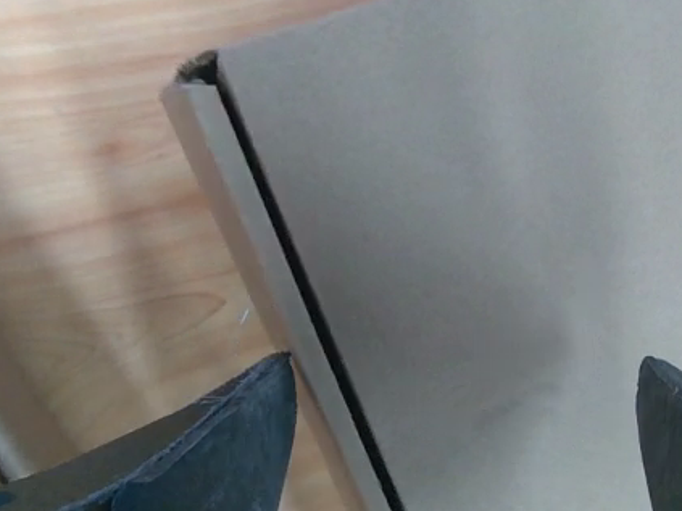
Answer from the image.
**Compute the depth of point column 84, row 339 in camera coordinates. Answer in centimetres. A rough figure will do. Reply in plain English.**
From the viewpoint of this photo, point column 84, row 339 is 21 cm away.

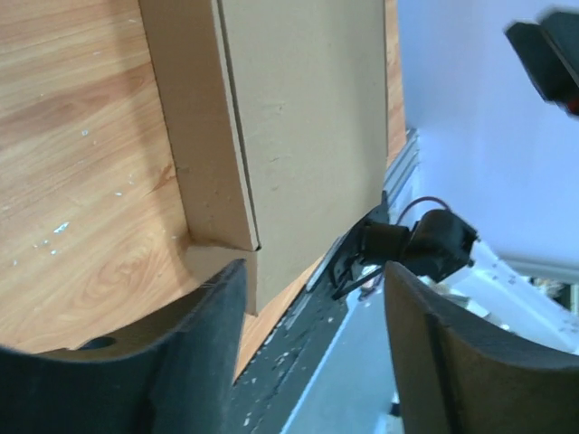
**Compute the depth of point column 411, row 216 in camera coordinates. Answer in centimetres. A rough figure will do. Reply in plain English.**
From the viewpoint of this photo, point column 411, row 216 is 77 cm away.

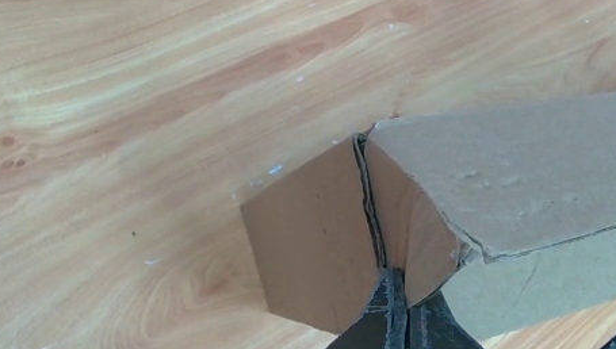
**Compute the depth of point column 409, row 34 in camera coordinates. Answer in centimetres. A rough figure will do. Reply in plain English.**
From the viewpoint of this photo, point column 409, row 34 is 36 cm away.

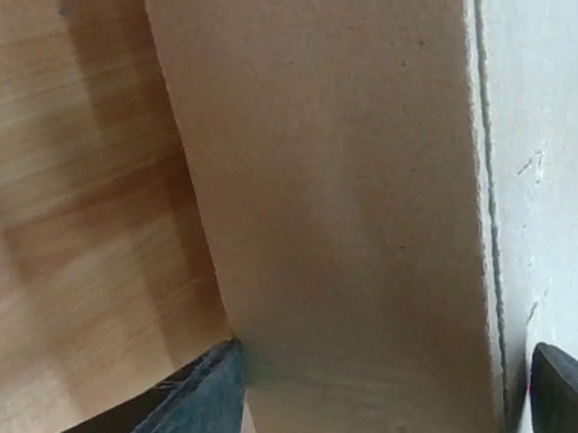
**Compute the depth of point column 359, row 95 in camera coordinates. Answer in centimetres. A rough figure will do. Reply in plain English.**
From the viewpoint of this photo, point column 359, row 95 is 11 cm away.

